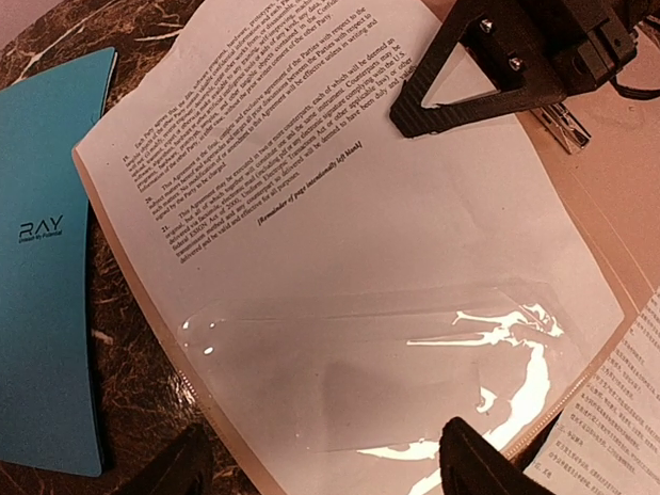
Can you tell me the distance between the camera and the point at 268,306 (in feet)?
0.584

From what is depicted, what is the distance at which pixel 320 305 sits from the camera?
17.7 cm

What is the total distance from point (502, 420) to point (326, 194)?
15.1 centimetres

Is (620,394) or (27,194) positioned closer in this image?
(620,394)

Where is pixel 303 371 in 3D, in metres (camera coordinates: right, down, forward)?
(-0.013, 0.060, 0.170)

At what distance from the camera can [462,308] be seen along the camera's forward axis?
0.175m

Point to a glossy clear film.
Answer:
(391, 374)

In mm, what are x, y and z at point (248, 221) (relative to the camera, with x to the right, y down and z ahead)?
(-43, -14, 189)

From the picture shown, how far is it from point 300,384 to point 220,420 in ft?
0.151

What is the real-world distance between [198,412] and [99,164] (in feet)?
0.531

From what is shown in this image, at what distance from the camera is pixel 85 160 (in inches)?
7.81

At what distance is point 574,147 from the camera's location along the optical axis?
194 mm

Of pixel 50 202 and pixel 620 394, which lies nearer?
pixel 620 394

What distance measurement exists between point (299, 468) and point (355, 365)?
0.198 ft

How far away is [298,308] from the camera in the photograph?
0.177m

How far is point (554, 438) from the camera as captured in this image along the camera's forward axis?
0.502ft

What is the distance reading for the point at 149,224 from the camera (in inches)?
7.46
